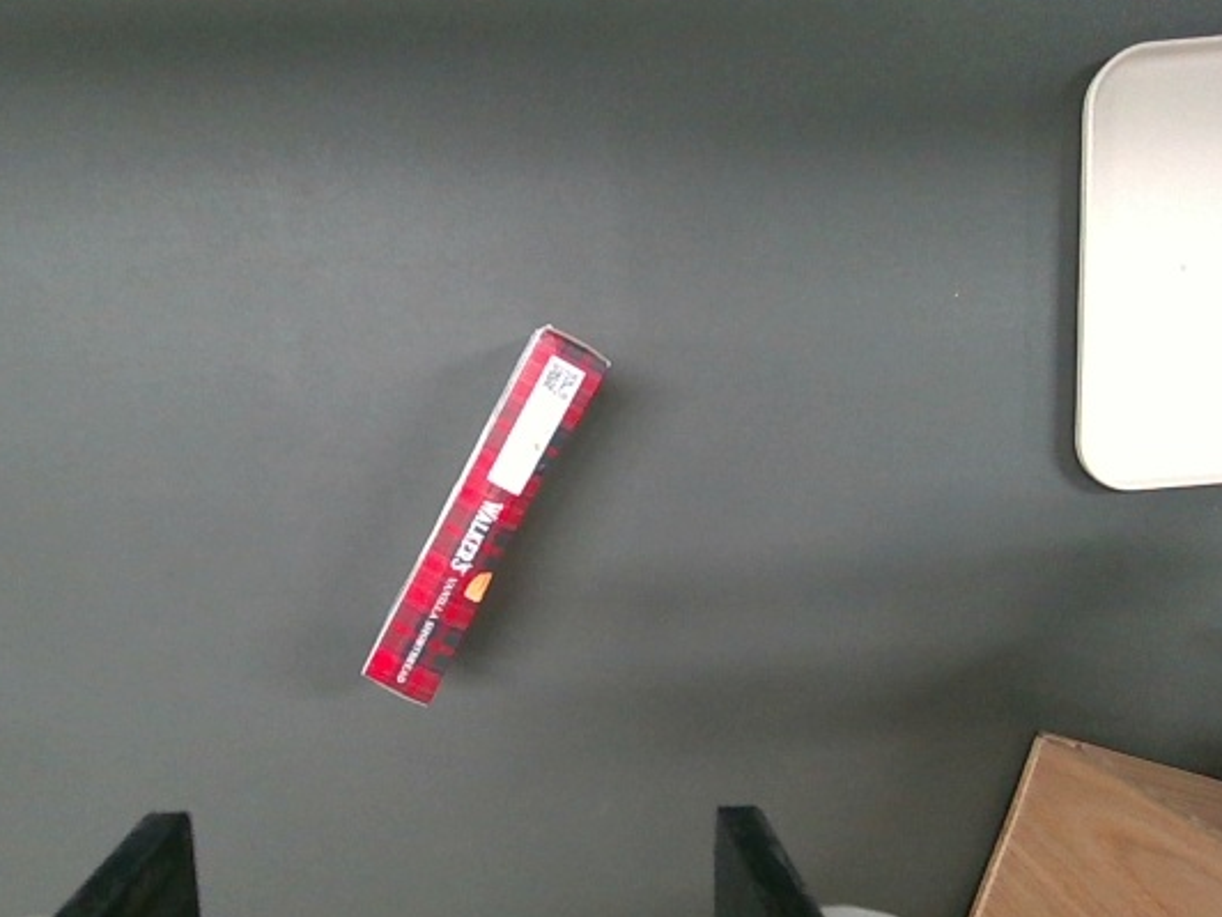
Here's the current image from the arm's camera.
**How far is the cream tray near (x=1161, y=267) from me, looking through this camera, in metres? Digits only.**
0.549

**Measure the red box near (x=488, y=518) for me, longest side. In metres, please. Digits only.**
0.219

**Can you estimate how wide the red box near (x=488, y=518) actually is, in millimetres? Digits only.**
40

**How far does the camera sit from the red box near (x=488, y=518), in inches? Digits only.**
19.0

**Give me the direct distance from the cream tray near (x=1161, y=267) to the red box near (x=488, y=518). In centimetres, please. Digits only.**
44.8

